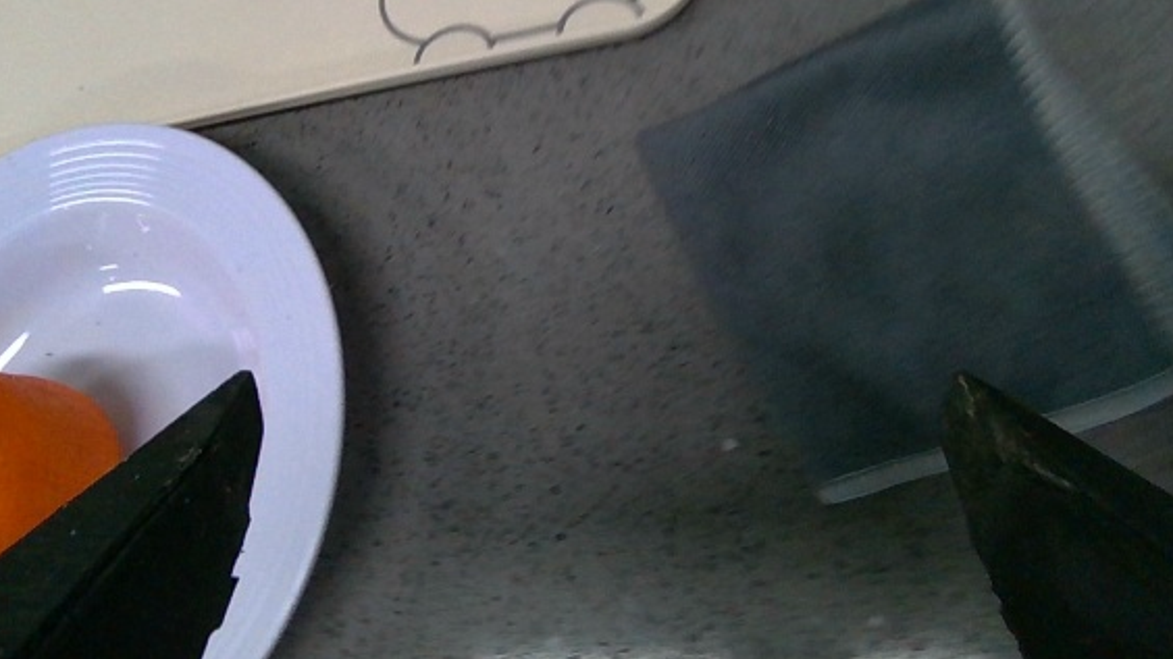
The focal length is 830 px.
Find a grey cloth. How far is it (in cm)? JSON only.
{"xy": [905, 213], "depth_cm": 24.0}
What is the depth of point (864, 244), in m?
0.241
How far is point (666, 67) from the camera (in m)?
0.288
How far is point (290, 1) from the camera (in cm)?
34.5
